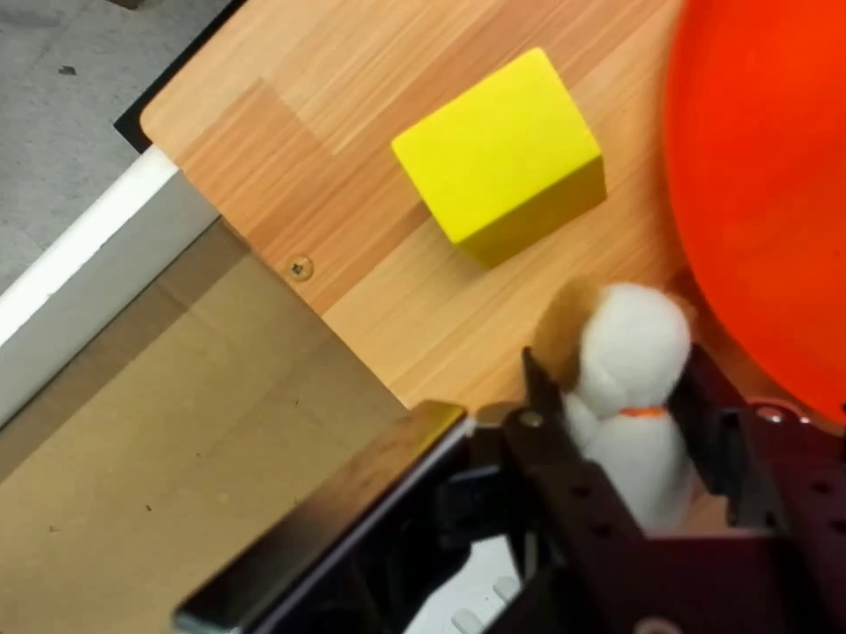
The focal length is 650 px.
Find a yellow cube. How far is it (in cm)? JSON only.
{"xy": [504, 158], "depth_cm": 14.6}
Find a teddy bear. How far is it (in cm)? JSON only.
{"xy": [635, 344], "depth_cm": 14.4}
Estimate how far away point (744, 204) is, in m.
0.18
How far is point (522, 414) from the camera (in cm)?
13.2
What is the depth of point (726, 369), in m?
0.19
